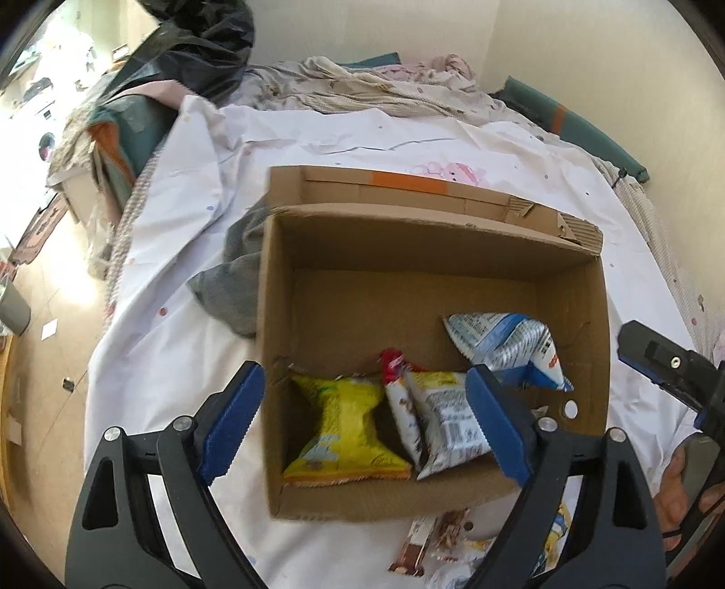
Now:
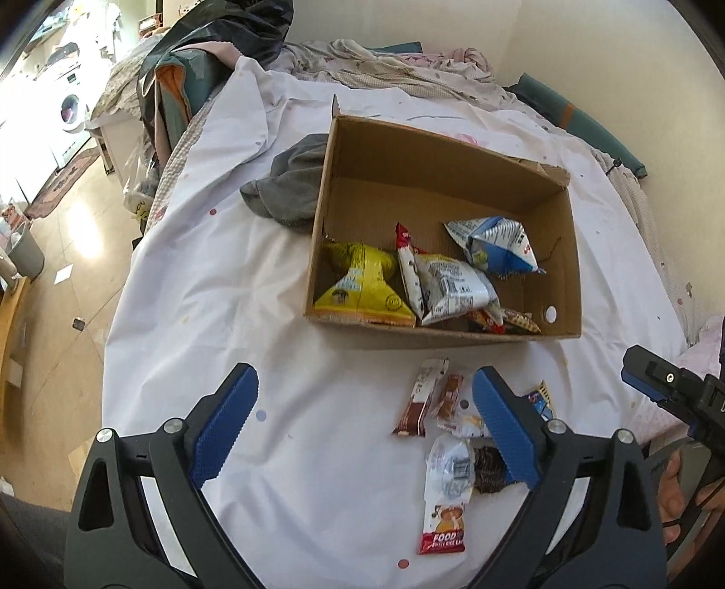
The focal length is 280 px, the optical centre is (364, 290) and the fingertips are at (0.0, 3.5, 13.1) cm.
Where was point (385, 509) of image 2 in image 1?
out of view
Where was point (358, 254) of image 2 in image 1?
[330, 409]
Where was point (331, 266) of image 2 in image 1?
[302, 398]
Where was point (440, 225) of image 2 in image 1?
[438, 321]
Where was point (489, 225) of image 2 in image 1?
[504, 333]
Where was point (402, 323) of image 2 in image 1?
[395, 476]
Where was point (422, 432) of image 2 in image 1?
[420, 572]
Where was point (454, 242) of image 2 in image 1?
[457, 350]
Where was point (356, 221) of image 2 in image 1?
[328, 333]
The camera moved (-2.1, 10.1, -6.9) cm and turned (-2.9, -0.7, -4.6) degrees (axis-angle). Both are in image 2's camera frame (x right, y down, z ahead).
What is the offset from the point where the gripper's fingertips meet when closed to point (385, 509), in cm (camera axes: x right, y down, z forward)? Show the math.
In image 1: out of view, so can't triangulate
Depth ≈ 18.7 cm
Right of the camera ≈ 1.9 cm
Down from the camera ≈ 18.9 cm
From the fingertips = (right, down, depth) - fingertips = (1.9, 18.9, 18.7) - (0.0, 3.5, 13.1) = (1.9, 15.4, 5.6) cm
Would closing now pinch that exact spot? no
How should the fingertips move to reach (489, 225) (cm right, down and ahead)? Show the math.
In image 1: (504, 333)
Lens distortion: too large to triangulate
Depth ≈ 26.4 cm
Right of the camera ≈ 12.9 cm
Down from the camera ≈ -6.7 cm
From the fingertips = (right, down, depth) - fingertips = (12.9, -6.7, 26.4) - (0.0, 3.5, 13.1) = (12.9, -10.2, 13.3) cm
Would closing now pinch that exact spot? no
